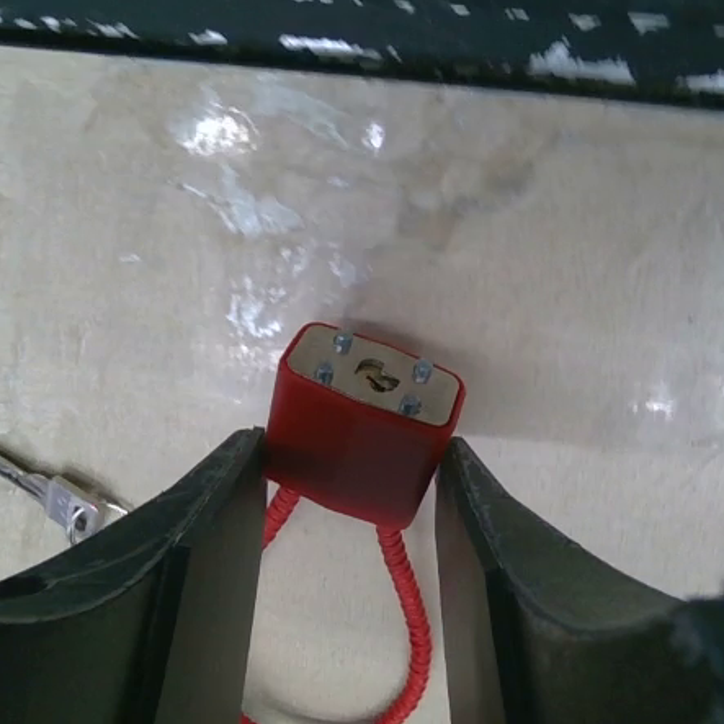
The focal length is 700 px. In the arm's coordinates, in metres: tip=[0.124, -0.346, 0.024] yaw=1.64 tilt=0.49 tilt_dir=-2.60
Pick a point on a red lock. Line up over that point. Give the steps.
Red lock: at (366, 399)
Where the gripper would land: (352, 454)
Gap right in the image ≈ 0.006 m
Gap up in the image ≈ 0.020 m
Image right, in the arm's axes = (cos(yaw), sin(yaw)) = (cos(1.64), sin(1.64)) = (-0.069, 0.998)
Image up, in the arm's axes = (-sin(yaw), cos(yaw)) = (-0.998, -0.069)
Move = gap right × image right + gap up × image up = 0.006 × (-0.069, 0.998) + 0.020 × (-0.998, -0.069) = (-0.020, 0.005) m
New position = tip + move = (0.124, -0.346) + (-0.020, 0.005) = (0.104, -0.341) m
Length of the move = √((-0.020)² + 0.005²) = 0.021 m
Lined up before the move (within 0.02 m)? 0.021 ≥ 0.02, so no
